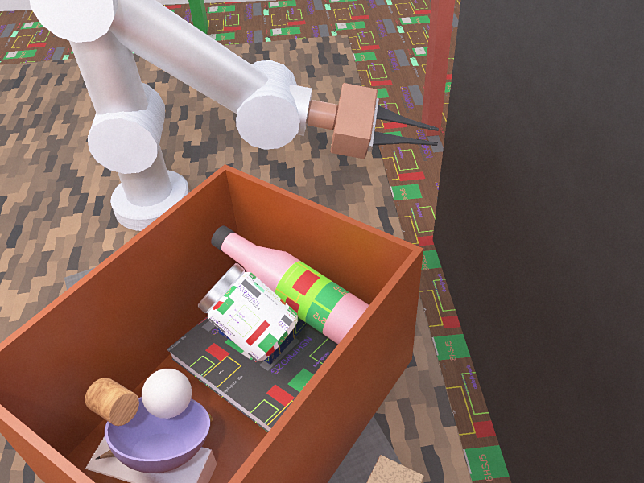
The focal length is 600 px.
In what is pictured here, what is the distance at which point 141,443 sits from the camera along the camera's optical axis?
709 millimetres

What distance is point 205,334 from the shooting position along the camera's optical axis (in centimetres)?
81.9

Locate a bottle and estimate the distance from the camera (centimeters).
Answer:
(295, 285), 72.6 centimeters

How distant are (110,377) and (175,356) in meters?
0.084

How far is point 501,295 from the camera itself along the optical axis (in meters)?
1.441

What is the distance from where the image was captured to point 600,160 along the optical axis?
35.97 inches

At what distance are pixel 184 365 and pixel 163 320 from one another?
0.068m

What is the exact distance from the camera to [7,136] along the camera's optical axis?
128.6 cm

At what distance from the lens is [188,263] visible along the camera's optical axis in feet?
2.680

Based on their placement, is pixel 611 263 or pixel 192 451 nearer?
pixel 192 451

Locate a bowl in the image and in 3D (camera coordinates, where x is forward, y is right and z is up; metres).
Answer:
(158, 439), at (0.718, -0.194, -0.235)

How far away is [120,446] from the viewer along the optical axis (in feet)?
2.251

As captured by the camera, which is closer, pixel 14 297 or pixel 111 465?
pixel 111 465

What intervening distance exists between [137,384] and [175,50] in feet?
1.570

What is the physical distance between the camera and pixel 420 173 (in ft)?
7.842

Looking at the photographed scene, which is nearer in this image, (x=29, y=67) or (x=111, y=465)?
(x=111, y=465)

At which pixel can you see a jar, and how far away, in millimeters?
[249, 312], 669 millimeters

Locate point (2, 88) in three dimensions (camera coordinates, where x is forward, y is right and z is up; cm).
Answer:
(143.0, -75.6, 36.2)

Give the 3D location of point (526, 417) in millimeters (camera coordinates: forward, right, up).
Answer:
(1348, 458, -393)

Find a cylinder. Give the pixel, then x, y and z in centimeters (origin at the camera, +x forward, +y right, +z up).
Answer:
(112,401), at (65.9, -22.9, -17.5)

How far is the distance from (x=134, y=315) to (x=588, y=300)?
718 millimetres
